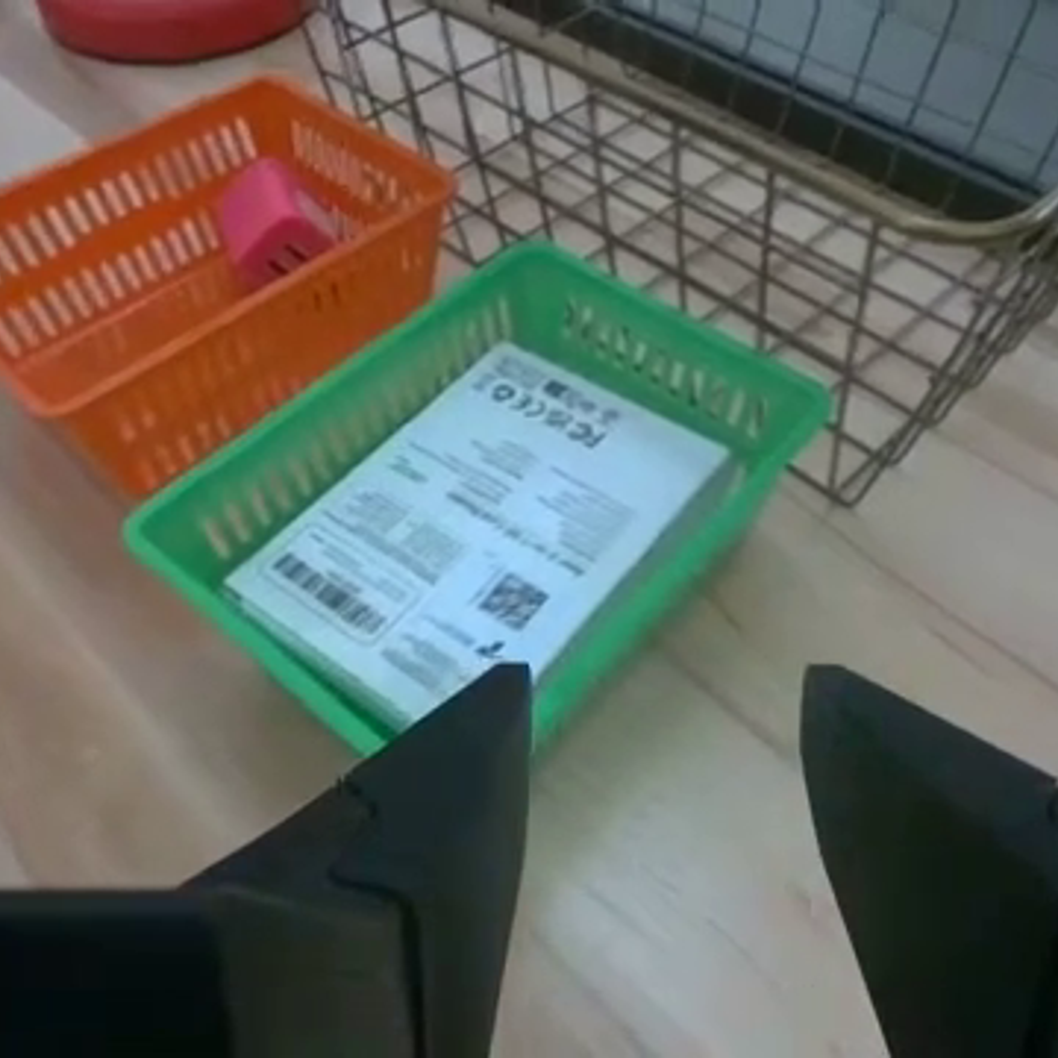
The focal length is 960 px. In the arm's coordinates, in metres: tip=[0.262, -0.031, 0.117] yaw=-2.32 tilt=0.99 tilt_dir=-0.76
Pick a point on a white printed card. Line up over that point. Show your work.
White printed card: at (459, 530)
Going straight down, the gripper lands at: (620, 974)
Offset right in the image ≈ -0.042 m
Offset up in the image ≈ 0.103 m
Image right, in the arm's axes = (cos(yaw), sin(yaw)) = (cos(-2.32), sin(-2.32)) = (-0.681, -0.732)
Image up, in the arm's axes = (-sin(yaw), cos(yaw)) = (0.732, -0.681)
Move = offset right × image right + offset up × image up = -0.042 × (-0.681, -0.732) + 0.103 × (0.732, -0.681) = (0.104, -0.039) m
Goal = tip + move = (0.262, -0.031) + (0.104, -0.039) = (0.366, -0.070) m
Distance to move = √(0.104² + (-0.039)²) = 0.111 m
Lined up to begin with (within 0.02 m)? 0.111 ≥ 0.02, so no
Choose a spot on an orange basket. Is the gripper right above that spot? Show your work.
Orange basket: at (139, 280)
Going straight down, the gripper lands at: (620, 974)
Offset right in the image ≈ -0.177 m
Offset up in the image ≈ 0.243 m
Image right, in the arm's axes = (cos(yaw), sin(yaw)) = (cos(-2.32), sin(-2.32)) = (-0.681, -0.732)
Image up, in the arm's axes = (-sin(yaw), cos(yaw)) = (0.732, -0.681)
Move = offset right × image right + offset up × image up = -0.177 × (-0.681, -0.732) + 0.243 × (0.732, -0.681) = (0.298, -0.036) m
Goal = tip + move = (0.262, -0.031) + (0.298, -0.036) = (0.560, -0.067) m
Distance to move = √(0.298² + (-0.036)²) = 0.300 m
Lined up (within 0.02 m)? 0.300 ≥ 0.02, so no
